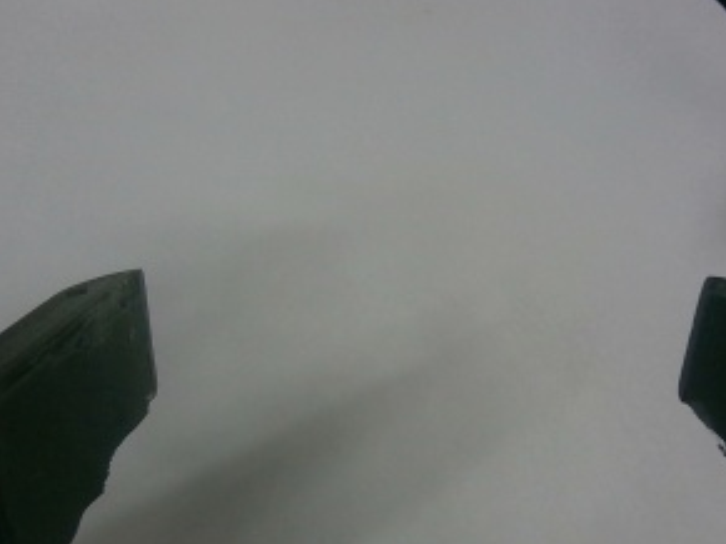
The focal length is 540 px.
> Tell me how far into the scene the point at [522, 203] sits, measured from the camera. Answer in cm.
24.0 centimeters
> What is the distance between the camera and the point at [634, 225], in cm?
25.9 centimeters
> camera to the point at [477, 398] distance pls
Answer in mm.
186 millimeters
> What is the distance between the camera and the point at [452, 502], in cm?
16.6 centimeters
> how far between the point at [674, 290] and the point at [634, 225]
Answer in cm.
3.6 centimeters
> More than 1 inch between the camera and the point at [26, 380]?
yes
